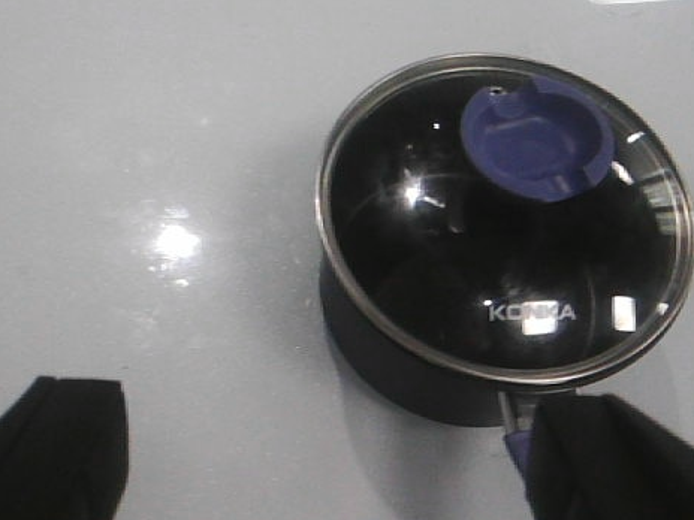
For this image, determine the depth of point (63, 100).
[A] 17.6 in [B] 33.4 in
[A] 17.6 in
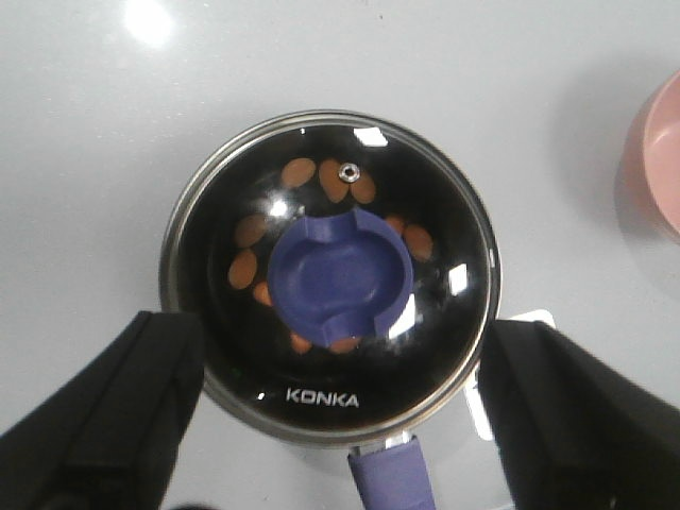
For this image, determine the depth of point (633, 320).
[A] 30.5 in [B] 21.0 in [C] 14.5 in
[C] 14.5 in
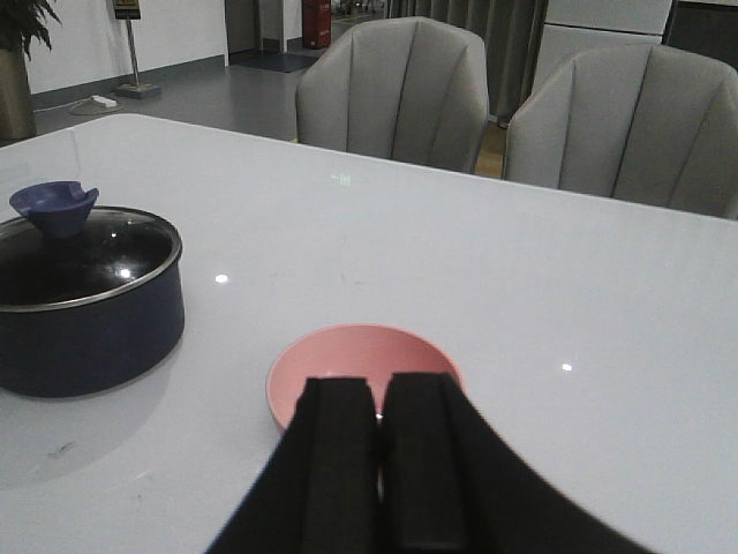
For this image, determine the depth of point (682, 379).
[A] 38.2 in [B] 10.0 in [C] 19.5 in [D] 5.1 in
[C] 19.5 in
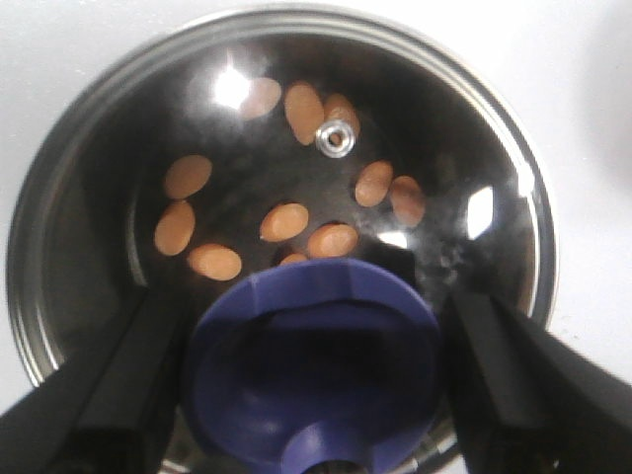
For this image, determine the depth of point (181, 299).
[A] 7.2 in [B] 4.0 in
[B] 4.0 in
